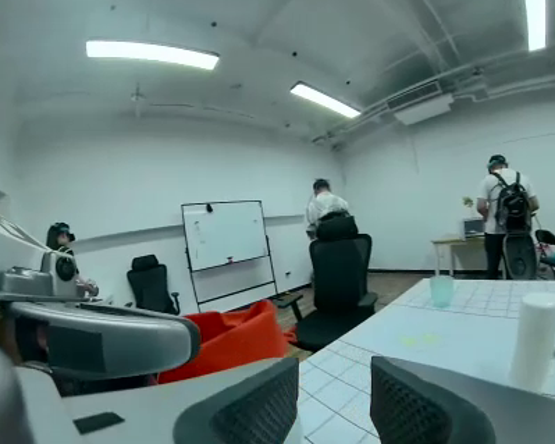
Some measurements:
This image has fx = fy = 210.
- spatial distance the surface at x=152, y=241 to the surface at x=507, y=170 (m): 4.08
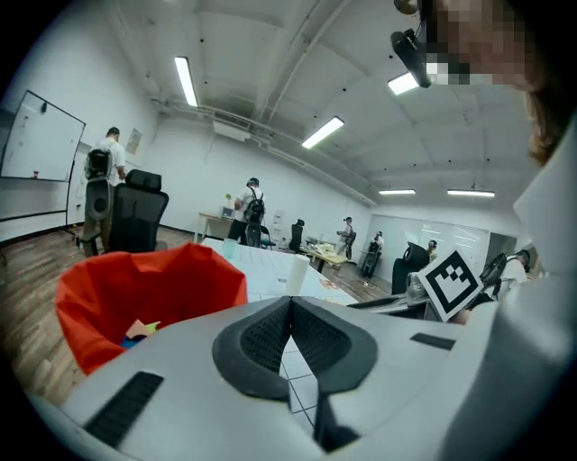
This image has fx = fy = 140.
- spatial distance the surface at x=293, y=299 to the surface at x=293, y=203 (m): 4.20
